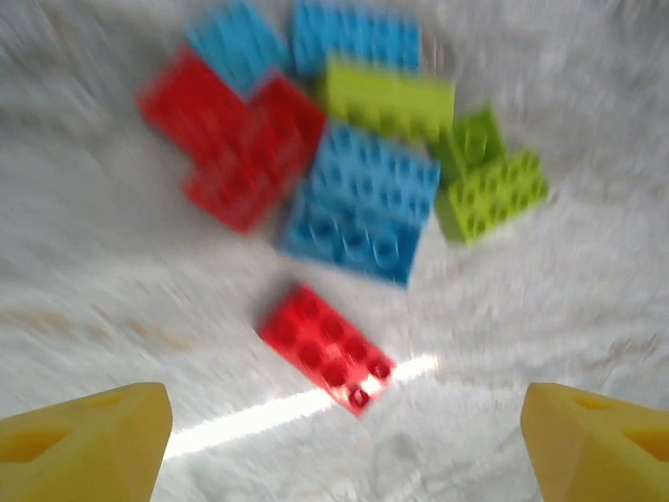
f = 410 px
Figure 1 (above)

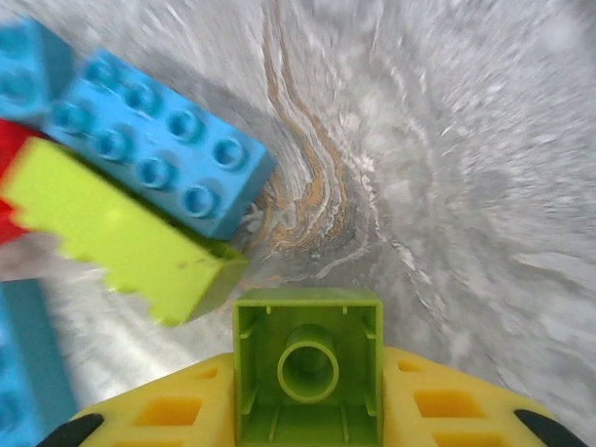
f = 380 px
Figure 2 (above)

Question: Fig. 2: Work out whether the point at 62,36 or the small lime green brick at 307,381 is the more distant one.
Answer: point at 62,36

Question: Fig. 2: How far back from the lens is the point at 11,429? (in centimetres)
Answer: 11.0

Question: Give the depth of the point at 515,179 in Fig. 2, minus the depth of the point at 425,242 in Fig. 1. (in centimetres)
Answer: -10.8

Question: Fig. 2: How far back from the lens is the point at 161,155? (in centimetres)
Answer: 11.4

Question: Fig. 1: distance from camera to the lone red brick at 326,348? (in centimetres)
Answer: 19.0

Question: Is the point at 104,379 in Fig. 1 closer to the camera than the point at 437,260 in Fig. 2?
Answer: no

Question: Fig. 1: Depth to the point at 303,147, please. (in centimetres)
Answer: 18.1

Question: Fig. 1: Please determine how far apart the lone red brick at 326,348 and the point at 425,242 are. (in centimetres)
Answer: 8.4

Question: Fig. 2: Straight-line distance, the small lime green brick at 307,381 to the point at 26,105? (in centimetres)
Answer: 11.9

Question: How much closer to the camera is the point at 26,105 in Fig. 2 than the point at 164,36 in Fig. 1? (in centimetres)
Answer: 5.9

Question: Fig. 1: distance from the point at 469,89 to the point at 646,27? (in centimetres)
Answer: 16.2

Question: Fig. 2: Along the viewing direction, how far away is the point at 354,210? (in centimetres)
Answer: 12.6

